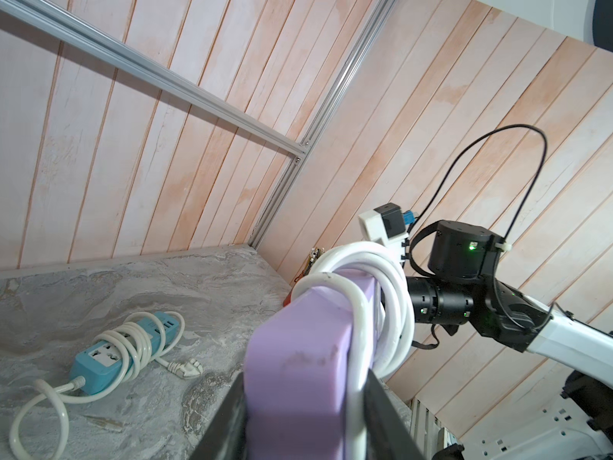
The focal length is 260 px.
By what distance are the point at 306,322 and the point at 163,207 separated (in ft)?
2.07

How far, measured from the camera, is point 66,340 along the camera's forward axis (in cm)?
38.7

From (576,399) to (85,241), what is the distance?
901mm

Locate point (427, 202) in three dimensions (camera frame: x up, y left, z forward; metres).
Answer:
(0.074, -0.354, 0.753)

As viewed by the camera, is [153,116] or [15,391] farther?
[153,116]

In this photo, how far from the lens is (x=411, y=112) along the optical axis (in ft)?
2.50

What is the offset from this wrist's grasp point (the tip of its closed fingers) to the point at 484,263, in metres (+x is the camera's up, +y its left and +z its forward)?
(0.015, -0.209, 0.206)

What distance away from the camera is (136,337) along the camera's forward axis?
14.80 inches

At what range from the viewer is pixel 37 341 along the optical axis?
36.7 cm

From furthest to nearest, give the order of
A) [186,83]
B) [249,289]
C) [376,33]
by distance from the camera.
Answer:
1. [376,33]
2. [249,289]
3. [186,83]

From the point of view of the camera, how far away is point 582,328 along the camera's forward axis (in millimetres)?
325

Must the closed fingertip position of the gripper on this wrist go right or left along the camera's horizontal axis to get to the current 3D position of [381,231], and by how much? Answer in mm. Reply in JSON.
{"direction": "right", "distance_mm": 85}

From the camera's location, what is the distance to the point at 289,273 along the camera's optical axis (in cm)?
95.2

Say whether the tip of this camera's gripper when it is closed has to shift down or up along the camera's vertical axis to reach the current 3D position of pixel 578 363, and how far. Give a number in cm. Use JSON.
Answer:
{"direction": "down", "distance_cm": 11.1}

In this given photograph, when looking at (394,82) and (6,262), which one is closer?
(6,262)

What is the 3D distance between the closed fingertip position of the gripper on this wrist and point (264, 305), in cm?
64.7

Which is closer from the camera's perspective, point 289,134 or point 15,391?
point 15,391

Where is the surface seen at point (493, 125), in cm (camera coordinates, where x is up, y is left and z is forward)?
(25.6, -49.2, 67.7)

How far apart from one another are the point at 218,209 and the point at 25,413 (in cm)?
53.9

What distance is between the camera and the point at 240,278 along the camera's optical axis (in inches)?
29.66

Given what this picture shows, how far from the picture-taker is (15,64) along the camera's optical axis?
32.6 cm

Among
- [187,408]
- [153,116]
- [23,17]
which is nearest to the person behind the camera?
[23,17]

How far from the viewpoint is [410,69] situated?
0.76 meters

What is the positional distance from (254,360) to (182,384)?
45.5 cm

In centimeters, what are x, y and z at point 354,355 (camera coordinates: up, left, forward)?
(-3.8, -1.5, 8.1)

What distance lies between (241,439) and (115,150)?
1.794ft

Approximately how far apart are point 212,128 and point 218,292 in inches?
14.60
